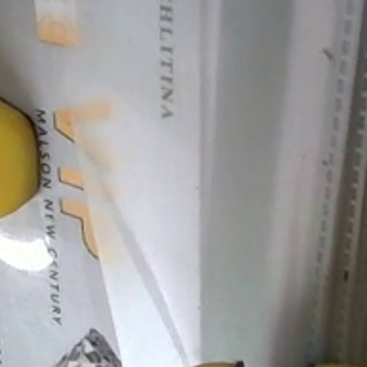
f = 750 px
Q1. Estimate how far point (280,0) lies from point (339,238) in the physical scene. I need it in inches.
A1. I get 1.0 inches.

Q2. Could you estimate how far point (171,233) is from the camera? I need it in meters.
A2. 0.102 meters or so.

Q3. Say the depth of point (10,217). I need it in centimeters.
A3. 13.3 centimeters, roughly.

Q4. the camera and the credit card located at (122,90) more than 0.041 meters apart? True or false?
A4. True

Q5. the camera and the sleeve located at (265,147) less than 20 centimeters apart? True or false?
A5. True

